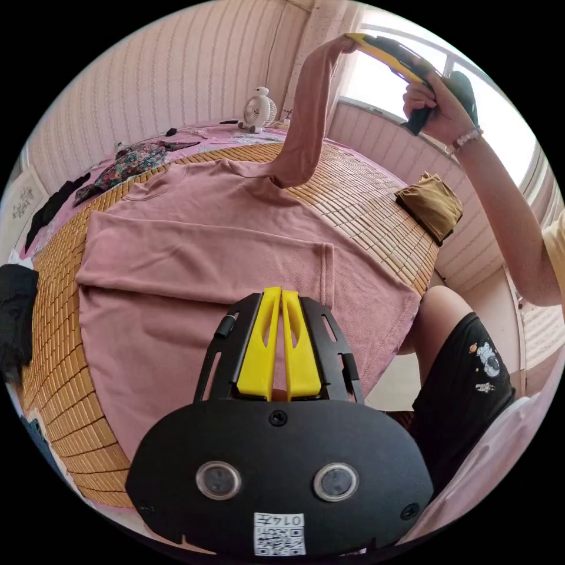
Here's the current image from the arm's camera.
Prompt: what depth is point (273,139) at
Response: Looks like 735 millimeters.

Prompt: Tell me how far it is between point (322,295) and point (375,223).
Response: Estimated: 334 millimeters.

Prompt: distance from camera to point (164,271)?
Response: Depth: 234 millimeters.

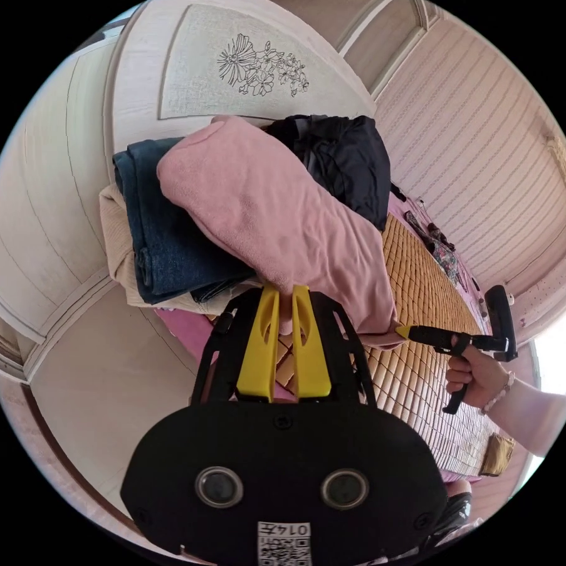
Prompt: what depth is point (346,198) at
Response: Looks like 440 millimeters.

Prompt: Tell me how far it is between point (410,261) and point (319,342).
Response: Estimated: 707 millimeters.

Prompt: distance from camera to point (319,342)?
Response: Depth: 79 millimeters.

